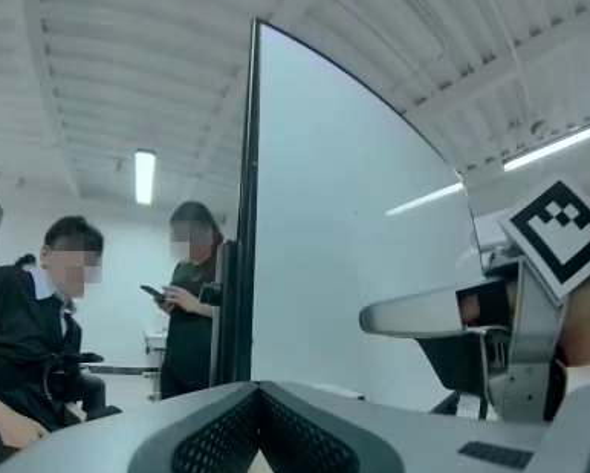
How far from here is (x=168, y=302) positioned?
2.966 ft

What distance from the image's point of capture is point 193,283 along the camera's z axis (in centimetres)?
98.8

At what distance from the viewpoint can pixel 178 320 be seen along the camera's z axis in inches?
36.30

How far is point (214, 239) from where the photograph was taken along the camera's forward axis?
1.049 m

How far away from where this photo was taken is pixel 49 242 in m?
0.545

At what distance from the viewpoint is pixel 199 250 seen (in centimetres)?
99.9

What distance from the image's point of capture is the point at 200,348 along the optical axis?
855mm
